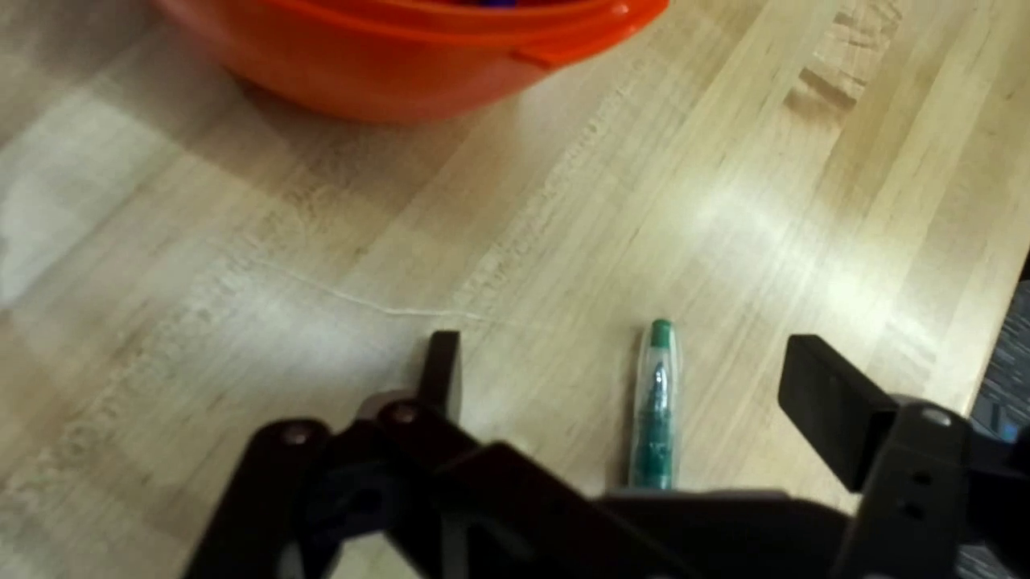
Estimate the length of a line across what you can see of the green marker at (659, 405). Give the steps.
Actual span: about 1.5 cm
Endpoints: (633, 403), (679, 407)
Span in the image = sqrt((679 - 633)^2 + (407 - 403)^2) = 46 px
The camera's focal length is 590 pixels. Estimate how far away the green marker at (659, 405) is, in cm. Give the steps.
Distance from the camera = focal length * actual span / span in the image = 590 * 1.5 / 46 = 19.2 cm
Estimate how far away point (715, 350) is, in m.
0.195
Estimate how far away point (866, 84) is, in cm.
24.1
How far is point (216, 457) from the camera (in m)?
0.145
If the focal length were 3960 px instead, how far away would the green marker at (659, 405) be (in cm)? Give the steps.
Distance from the camera = focal length * actual span / span in the image = 3960 * 1.5 / 46 = 129.1 cm
